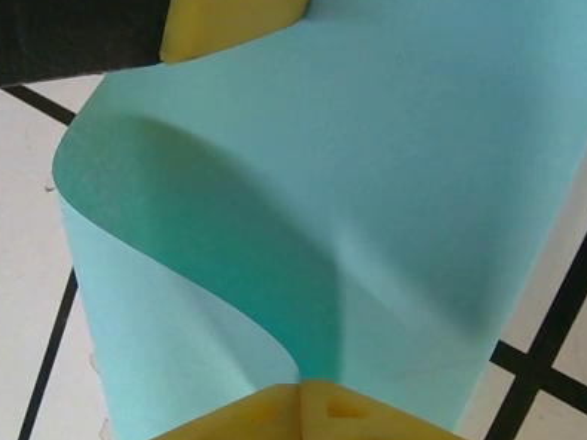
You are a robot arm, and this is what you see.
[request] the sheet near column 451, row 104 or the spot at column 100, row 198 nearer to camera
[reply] the sheet near column 451, row 104
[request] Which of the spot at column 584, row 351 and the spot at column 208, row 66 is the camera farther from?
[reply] the spot at column 208, row 66
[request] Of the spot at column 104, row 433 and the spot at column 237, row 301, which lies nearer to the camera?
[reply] the spot at column 237, row 301
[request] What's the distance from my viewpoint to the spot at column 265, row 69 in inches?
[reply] 4.4 inches
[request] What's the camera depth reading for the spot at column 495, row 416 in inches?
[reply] 3.8 inches
